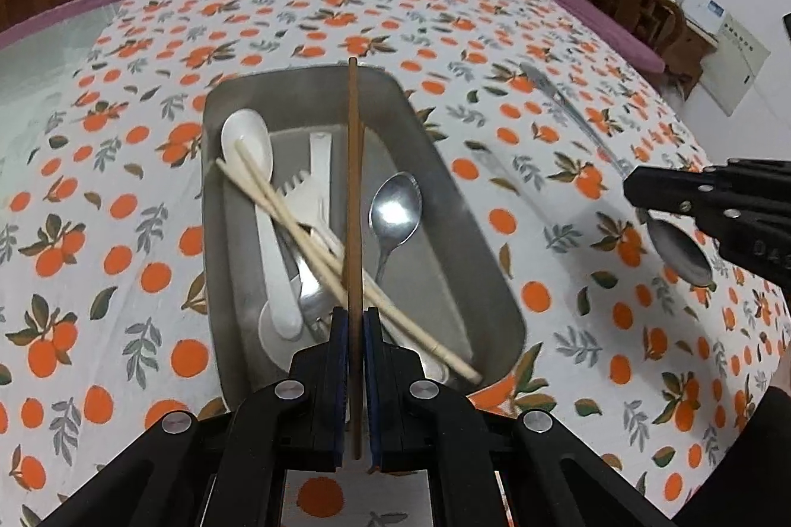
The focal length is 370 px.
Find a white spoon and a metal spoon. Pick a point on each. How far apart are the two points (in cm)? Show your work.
White spoon: at (245, 125), depth ≈ 22.6 cm
Metal spoon: at (397, 203), depth ≈ 20.7 cm
Gap in the image plane ≈ 11.0 cm
Depth gap = 22.6 - 20.7 = 1.9 cm
Distance = sqrt(gap in the image plane^2 + depth gap^2) = sqrt(11.0^2 + 1.9^2) = 11.2 cm
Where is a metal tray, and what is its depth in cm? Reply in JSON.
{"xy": [443, 278], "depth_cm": 20.3}
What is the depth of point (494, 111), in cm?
30.6
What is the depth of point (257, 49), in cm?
33.3
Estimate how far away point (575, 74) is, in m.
0.387
